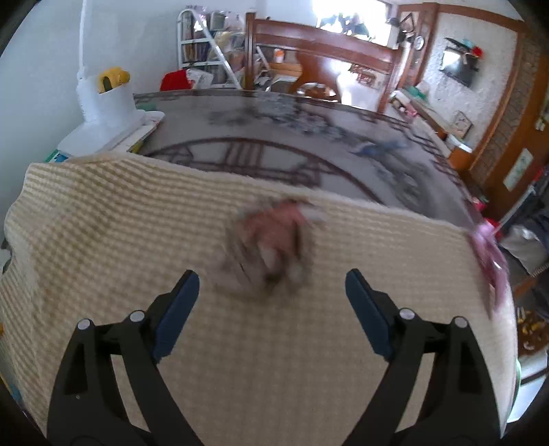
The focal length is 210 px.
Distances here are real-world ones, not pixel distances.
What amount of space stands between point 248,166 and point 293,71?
1722 mm

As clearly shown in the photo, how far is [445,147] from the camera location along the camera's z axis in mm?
1735

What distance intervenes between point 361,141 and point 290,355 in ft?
1.14

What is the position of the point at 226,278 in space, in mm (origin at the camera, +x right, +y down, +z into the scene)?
(-34, 45, 145)

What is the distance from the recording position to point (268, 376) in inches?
4.68

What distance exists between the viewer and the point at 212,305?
150mm

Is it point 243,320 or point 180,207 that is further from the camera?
point 180,207

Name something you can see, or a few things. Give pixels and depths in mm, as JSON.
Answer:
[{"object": "crumpled brownish wrapper", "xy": [271, 247], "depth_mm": 123}, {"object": "dark patterned desk", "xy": [309, 137], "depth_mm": 324}]

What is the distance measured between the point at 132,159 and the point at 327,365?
0.981 feet

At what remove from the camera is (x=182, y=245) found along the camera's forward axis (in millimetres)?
179

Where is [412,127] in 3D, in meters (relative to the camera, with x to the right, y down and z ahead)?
(0.378, -0.237, 0.443)

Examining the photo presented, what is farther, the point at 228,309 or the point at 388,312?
the point at 228,309

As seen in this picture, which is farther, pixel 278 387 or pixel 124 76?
pixel 124 76

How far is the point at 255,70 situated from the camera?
1.467 ft

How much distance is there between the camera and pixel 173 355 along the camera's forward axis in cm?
11.9

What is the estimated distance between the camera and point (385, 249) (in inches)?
7.71

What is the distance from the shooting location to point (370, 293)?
0.278 feet

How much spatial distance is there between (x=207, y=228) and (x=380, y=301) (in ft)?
0.53
